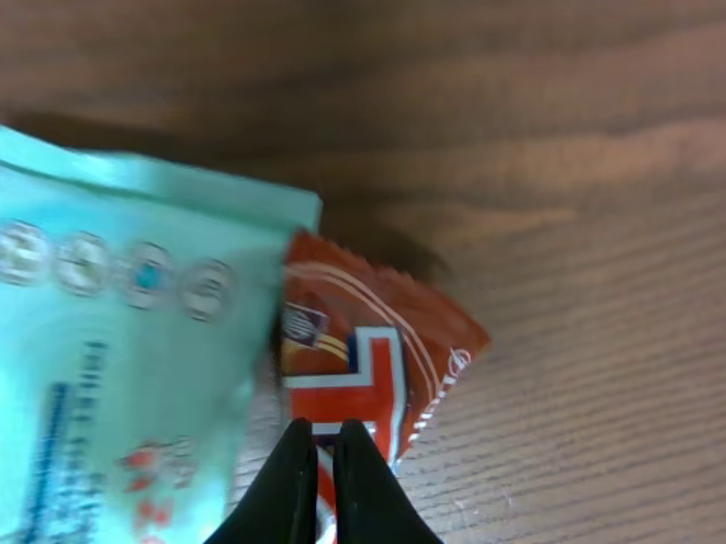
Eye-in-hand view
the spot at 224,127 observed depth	5.1 in.
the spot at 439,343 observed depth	4.5 in.
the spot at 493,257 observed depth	5.7 in.
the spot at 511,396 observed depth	5.7 in.
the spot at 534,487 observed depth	5.8 in.
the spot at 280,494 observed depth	2.5 in.
